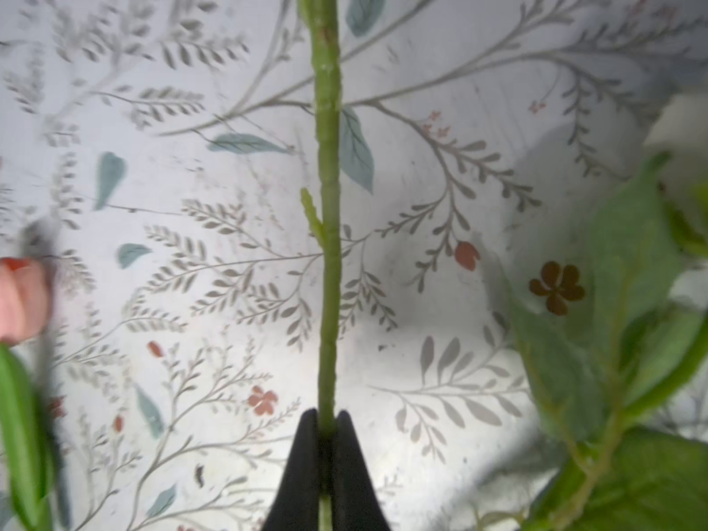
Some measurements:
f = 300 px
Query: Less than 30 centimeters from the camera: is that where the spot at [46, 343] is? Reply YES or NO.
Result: YES
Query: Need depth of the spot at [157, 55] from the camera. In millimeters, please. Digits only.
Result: 134
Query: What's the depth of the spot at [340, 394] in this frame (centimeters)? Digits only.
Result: 13.0
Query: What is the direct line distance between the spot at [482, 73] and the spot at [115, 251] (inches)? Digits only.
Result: 7.3
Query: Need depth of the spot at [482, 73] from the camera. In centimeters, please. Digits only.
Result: 10.9
